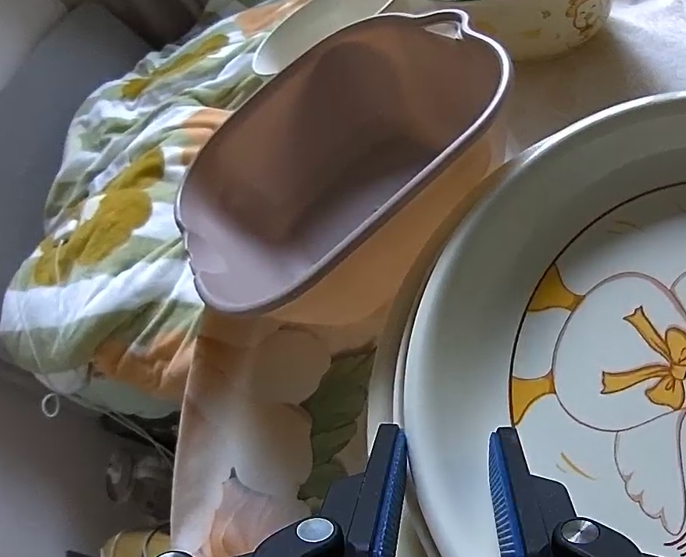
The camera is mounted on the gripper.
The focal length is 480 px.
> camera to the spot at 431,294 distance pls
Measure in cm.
Depth: 13.4 cm.
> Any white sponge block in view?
no
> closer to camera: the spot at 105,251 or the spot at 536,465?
Looks like the spot at 536,465.
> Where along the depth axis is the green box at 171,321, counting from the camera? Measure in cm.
There isn't a green box in this view.
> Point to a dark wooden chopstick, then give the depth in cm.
I don't see a dark wooden chopstick.
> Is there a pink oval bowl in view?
yes
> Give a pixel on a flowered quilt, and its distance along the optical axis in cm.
98,216, 69.1 cm
